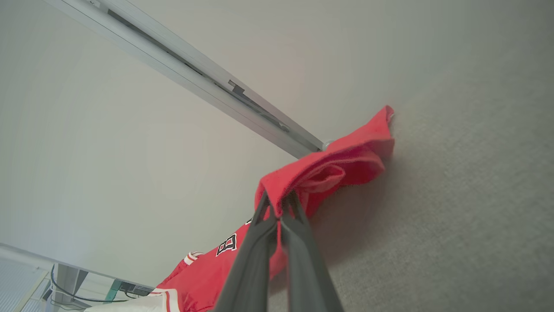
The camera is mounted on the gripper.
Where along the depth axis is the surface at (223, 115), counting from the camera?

~0.457 m

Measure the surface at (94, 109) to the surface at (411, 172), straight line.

~0.598 m

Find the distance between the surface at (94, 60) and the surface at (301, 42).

~0.396 m

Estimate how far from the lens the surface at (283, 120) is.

~0.465 m

